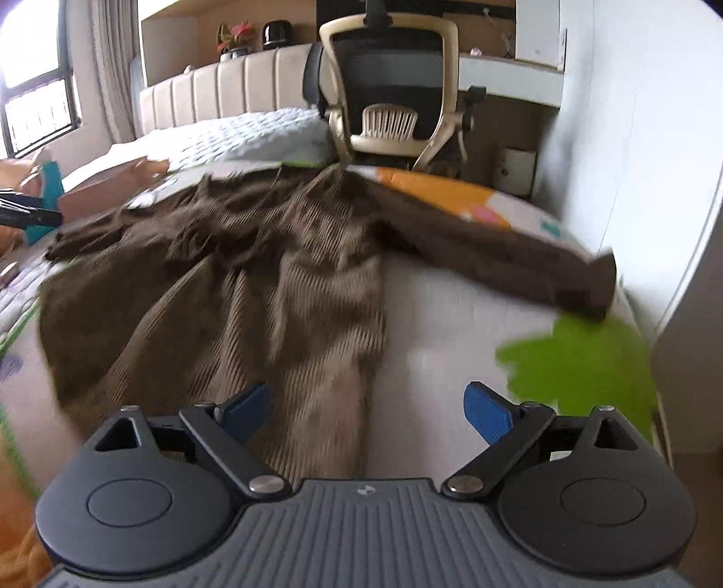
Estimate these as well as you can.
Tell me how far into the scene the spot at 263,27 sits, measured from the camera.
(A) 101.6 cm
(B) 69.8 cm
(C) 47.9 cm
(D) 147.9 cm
D
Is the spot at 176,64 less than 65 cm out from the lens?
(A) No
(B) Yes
A
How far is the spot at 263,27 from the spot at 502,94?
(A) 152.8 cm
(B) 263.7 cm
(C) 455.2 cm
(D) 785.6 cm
A
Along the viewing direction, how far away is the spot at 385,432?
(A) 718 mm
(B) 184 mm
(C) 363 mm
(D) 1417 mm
B
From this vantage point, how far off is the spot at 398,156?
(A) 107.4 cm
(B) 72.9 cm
A
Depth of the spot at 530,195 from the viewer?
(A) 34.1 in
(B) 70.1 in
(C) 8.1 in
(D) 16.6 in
B
